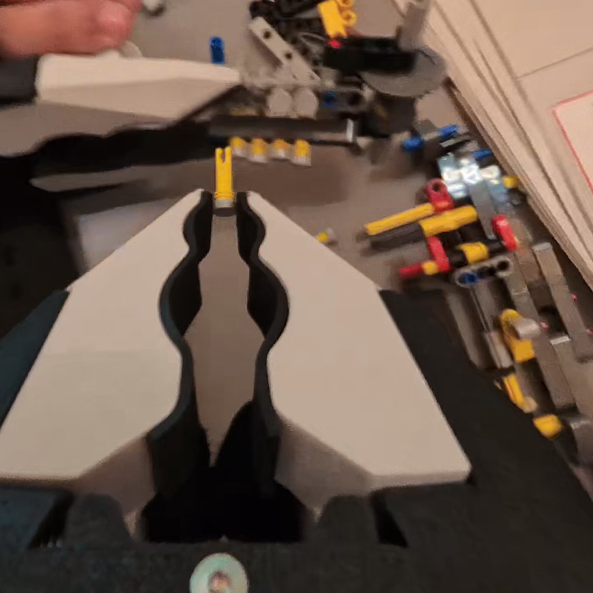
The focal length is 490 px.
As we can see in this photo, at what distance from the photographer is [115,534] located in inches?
2.27

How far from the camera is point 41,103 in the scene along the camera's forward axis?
13.8 cm

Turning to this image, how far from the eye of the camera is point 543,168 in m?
0.228

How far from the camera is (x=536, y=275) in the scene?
0.233 m

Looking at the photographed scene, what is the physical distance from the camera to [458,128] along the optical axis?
21.6 cm

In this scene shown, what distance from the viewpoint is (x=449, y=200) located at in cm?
23.1

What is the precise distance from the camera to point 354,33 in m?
0.235
